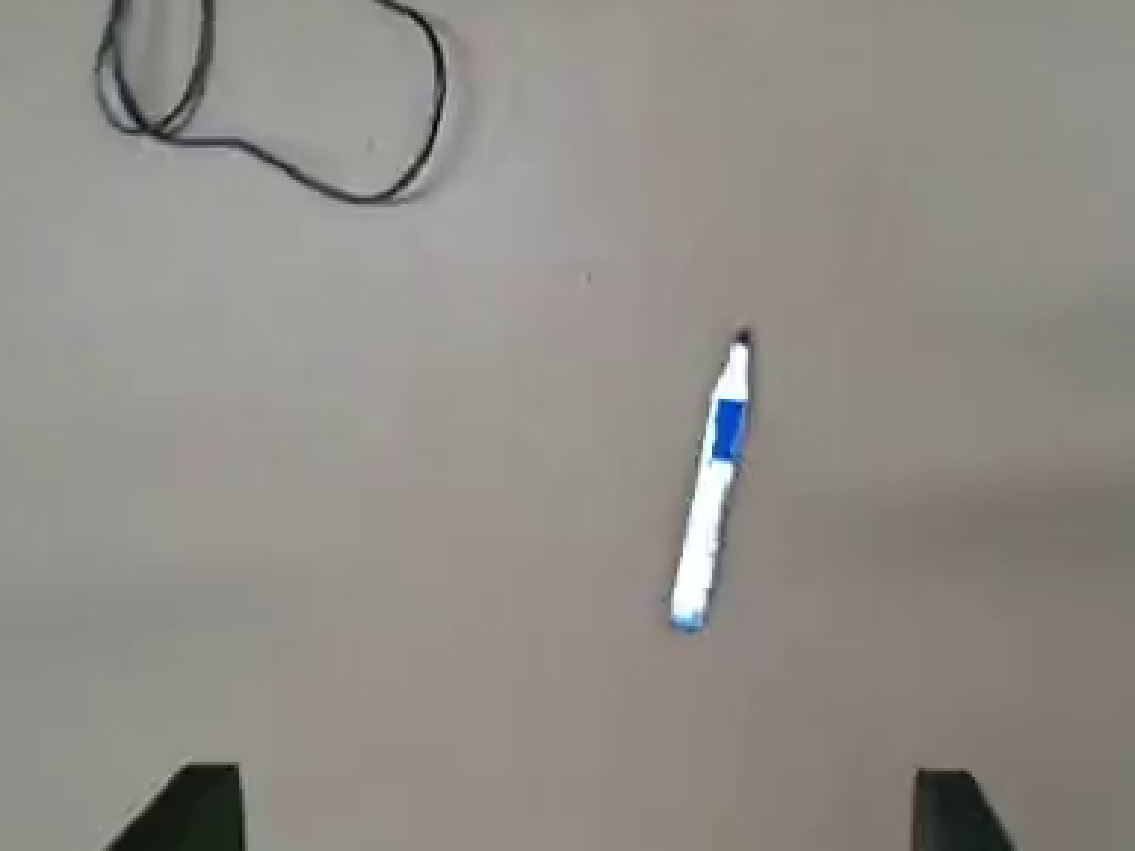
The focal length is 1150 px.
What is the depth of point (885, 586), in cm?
51.3
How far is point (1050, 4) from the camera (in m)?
0.476
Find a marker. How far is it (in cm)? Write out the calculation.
Pixel: (722, 444)
Endpoints: (685, 631), (745, 332)
Apparent size = √((745 - 685)² + (631 - 332)²) = 305 px
Real size ≈ 13.7 cm
Distance from the camera = focal length · real size / apparent size = 1150 · 13.7 / 305 = 51.7 cm
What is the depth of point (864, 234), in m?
0.496
